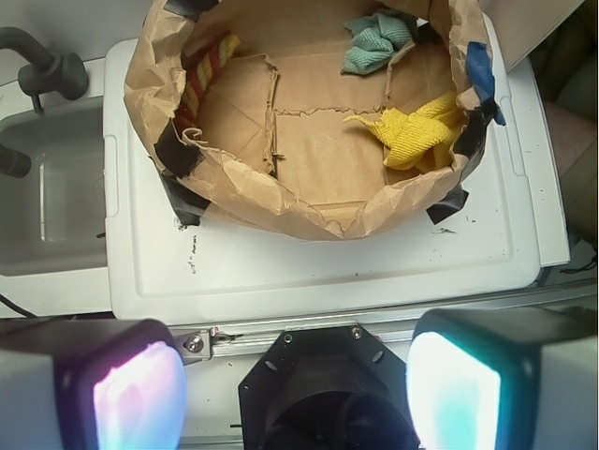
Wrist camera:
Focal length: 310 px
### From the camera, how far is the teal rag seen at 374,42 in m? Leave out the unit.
0.269

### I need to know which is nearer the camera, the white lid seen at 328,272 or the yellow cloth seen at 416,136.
yellow cloth

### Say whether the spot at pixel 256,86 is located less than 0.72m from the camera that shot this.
Yes.

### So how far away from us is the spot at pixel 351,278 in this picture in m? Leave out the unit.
0.276

